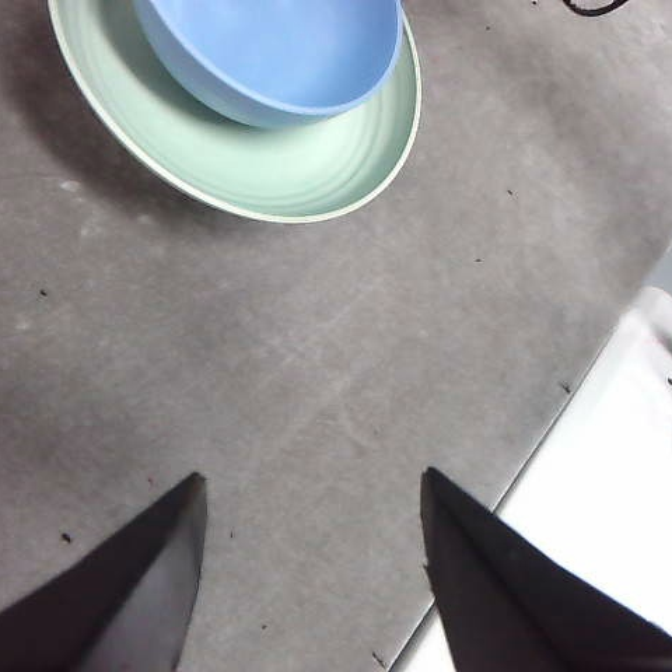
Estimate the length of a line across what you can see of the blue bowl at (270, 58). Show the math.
Physical span ≈ 12.4 cm
Edges: (164, 64), (394, 64)
Span in pixels = 394 - 164 = 230 px
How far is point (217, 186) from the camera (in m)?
0.361
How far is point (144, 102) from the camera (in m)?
0.360
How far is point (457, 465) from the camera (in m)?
0.374
